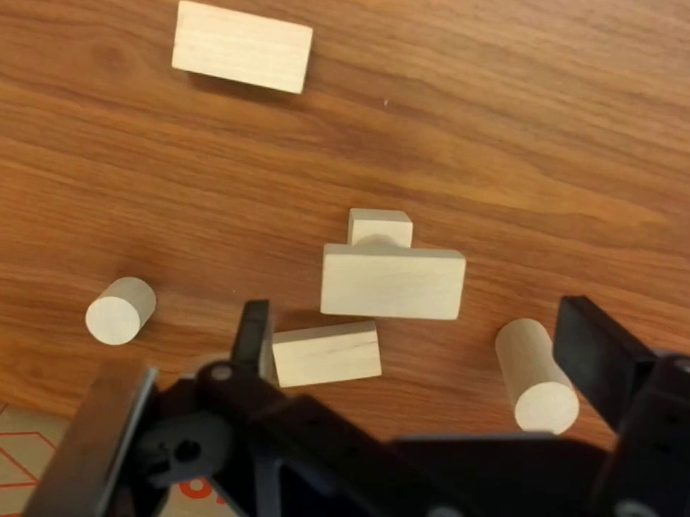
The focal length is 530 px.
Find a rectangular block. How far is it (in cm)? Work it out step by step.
Location: (242, 47)
Edge pixels: (176, 33), (307, 60)
Size in the image = √((307 - 176)² + (60 - 33)²) = 134 px
True size ≈ 6.2 cm
Distance from the camera = focal length × true size / size in the image = 530 × 6.2 / 134 = 24.5 cm
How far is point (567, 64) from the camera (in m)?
0.273
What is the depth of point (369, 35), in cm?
27.0
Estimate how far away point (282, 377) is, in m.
0.322
